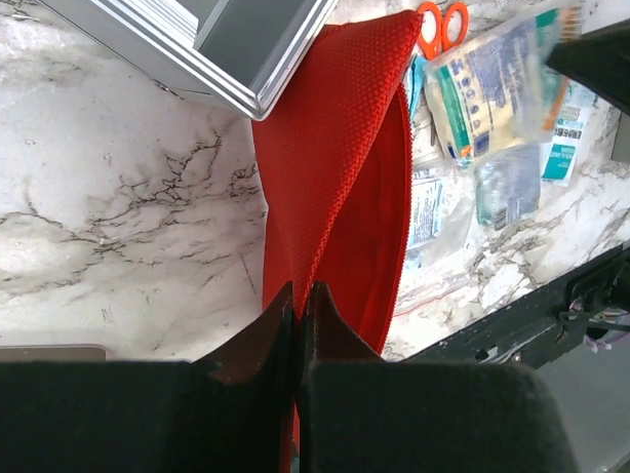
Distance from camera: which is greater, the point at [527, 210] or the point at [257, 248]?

the point at [527, 210]

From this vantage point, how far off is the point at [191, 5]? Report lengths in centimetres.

19.2 centimetres

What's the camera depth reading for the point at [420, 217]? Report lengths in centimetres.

29.6 centimetres

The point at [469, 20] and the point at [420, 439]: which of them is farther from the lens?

the point at [469, 20]

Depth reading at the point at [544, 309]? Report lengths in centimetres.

44.8 centimetres

